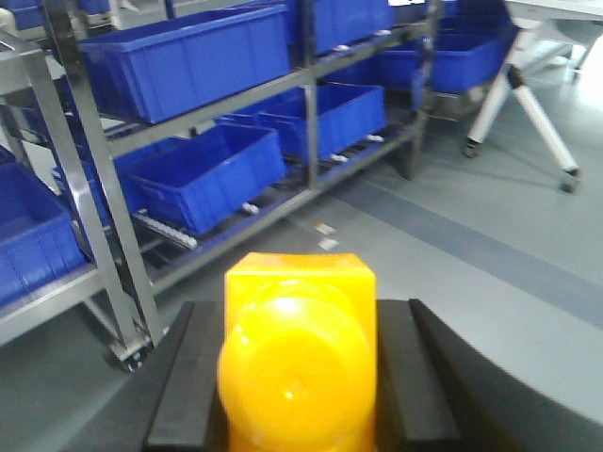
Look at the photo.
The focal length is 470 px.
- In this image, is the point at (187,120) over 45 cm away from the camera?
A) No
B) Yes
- B
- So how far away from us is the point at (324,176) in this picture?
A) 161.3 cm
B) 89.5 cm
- A
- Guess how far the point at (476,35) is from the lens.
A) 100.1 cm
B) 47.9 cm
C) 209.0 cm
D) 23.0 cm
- C
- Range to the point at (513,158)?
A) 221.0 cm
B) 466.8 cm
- A
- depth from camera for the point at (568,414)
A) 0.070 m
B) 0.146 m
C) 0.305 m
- A
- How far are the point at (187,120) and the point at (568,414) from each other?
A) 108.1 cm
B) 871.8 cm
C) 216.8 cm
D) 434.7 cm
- A
